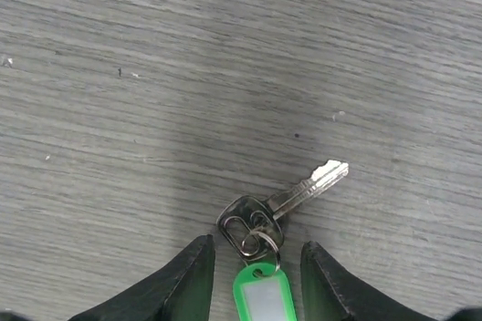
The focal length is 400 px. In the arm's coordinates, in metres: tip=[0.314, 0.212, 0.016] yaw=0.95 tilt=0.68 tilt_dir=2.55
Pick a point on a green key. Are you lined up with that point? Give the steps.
Green key: at (261, 285)
Going straight down, the gripper lands at: (255, 249)
Error right in the image: about 0.002 m
Error up in the image: about -0.013 m
Image right, in the arm's axes = (cos(yaw), sin(yaw)) = (cos(0.95), sin(0.95)) = (0.582, 0.813)
Image up, in the arm's axes = (-sin(yaw), cos(yaw)) = (-0.813, 0.582)
Move = error right * image right + error up * image up = 0.002 * (0.582, 0.813) + (-0.013) * (-0.813, 0.582) = (0.012, -0.006) m
Target = tip + move = (0.314, 0.212) + (0.012, -0.006) = (0.326, 0.206) m
Distance to move = sqrt(0.012^2 + (-0.006)^2) = 0.013 m
Lined up (within 0.02 m)? 0.013 < 0.02, so yes
